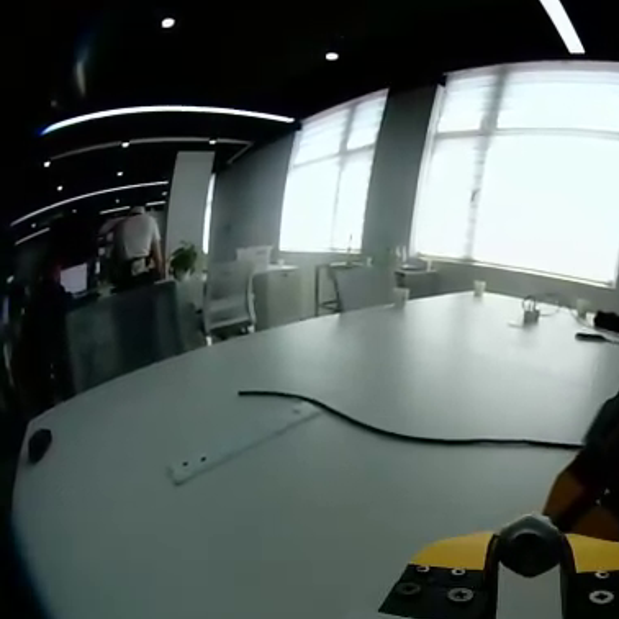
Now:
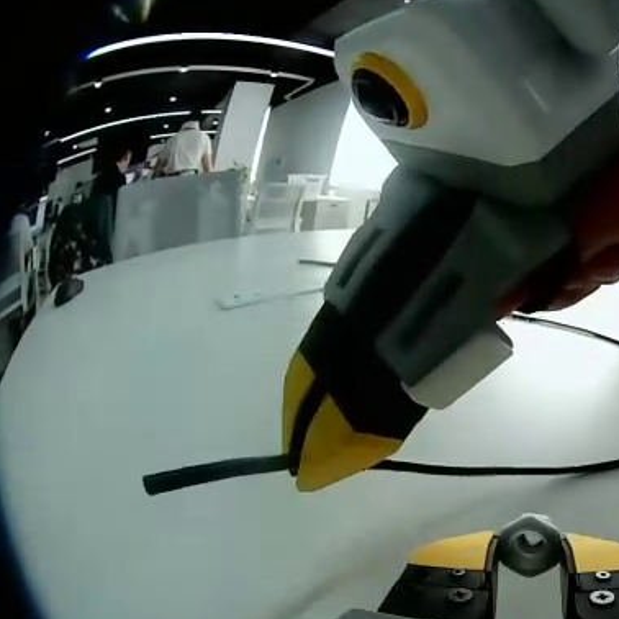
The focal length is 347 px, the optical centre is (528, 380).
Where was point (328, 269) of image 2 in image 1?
[266, 403]
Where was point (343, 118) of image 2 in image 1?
[284, 182]
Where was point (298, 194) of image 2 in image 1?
[249, 269]
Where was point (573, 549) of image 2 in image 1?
on the gripper
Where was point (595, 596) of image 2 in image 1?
on the gripper
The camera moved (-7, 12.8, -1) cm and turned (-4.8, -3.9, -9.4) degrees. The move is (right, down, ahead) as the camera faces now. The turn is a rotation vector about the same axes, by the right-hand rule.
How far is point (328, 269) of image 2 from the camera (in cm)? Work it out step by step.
In image 1: (266, 403)
Lens distortion: too large to triangulate
Depth ~ 54.0 cm
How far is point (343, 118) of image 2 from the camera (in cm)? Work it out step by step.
In image 1: (284, 182)
Lens distortion: too large to triangulate
Depth ~ 340.5 cm
